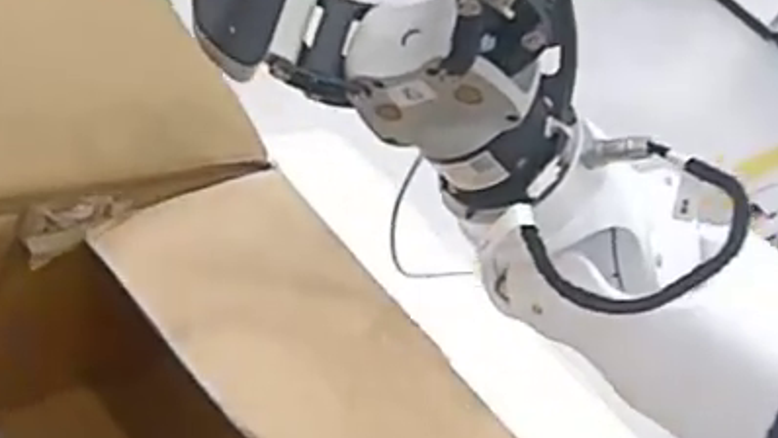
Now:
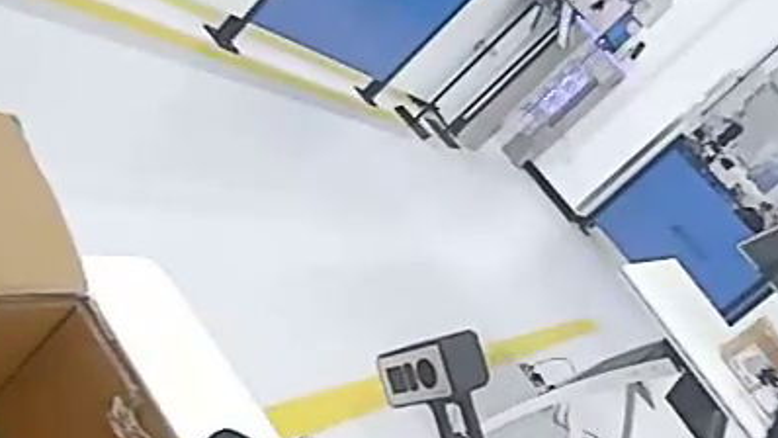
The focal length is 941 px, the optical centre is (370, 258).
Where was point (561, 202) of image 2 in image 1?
[753, 21]
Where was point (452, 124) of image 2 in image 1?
out of view
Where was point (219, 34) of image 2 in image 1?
out of view
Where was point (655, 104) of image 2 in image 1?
out of view
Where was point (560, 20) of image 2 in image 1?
out of view
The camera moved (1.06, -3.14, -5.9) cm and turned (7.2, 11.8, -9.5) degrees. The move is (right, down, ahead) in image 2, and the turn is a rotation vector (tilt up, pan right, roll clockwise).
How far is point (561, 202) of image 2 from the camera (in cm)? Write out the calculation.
In image 1: (753, 21)
Lens distortion: small
With the camera's turn undone = (753, 21) rotated by (-7.2, -11.8, 9.5) degrees = (559, 199)
Shift in y = 199 - 202 = -3 px, too small to triangulate
Depth by eye ≈ 728.0 cm
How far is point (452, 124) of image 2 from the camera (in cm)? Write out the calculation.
In image 1: out of view, so can't triangulate
Depth by eye ≈ 608.0 cm
